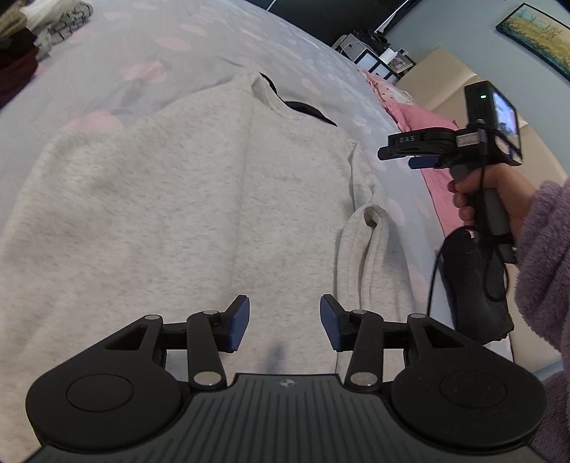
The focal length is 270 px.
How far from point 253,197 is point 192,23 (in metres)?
0.539

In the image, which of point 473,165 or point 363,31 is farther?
point 363,31

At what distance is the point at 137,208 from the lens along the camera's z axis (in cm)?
17.6

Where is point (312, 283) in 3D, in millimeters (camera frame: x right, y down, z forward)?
(25, 45, 258)

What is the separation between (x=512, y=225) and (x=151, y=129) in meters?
0.351

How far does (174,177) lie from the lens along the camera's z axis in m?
0.206

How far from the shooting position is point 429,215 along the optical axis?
2.031 ft

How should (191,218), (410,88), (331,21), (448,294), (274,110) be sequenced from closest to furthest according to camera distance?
1. (191,218)
2. (274,110)
3. (448,294)
4. (410,88)
5. (331,21)

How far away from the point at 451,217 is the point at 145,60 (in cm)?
82.3

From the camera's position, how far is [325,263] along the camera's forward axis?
0.926 feet

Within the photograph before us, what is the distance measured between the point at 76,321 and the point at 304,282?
198 millimetres

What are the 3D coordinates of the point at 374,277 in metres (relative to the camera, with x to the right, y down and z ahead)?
(0.096, 0.043, 0.279)

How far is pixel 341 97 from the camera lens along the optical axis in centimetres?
69.0

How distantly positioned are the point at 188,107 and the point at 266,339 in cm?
24.1

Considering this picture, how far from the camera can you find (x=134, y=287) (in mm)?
151

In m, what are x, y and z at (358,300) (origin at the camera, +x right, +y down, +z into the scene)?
(0.074, 0.065, 0.264)

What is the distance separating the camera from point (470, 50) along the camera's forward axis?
3.504 ft

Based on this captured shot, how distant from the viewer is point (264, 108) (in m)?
0.375

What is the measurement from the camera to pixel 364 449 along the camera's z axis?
0.121ft

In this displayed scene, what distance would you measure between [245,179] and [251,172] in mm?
15

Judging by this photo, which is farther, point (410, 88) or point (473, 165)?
point (410, 88)

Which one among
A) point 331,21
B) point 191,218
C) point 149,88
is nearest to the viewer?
point 191,218

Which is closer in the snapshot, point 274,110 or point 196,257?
point 196,257
